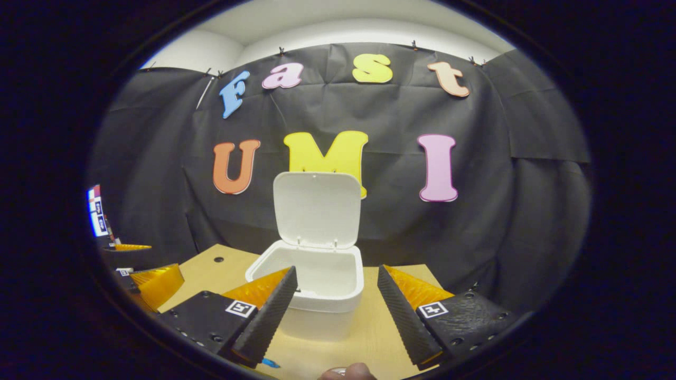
As far as I can tell, the spot at pixel 337,155 is sixty-two centimetres from the camera.
As far as I can tell, the white garbage bin at 322,311 is twenty centimetres from the camera.
As far as I can tell, the spot at pixel 215,102 is sixty-nine centimetres from the camera.
As far as I can tell, the spot at pixel 207,145 is seventy centimetres from the camera.
As far as I can tell, the spot at pixel 292,114 is sixty-three centimetres from the camera.
As far as I can tell, the spot at pixel 206,177 is seventy centimetres from the camera.
The picture puts the spot at pixel 423,272 at a depth of fifty-nine centimetres.
The distance between the camera and the spot at pixel 365,222 comes out to sixty-two centimetres.
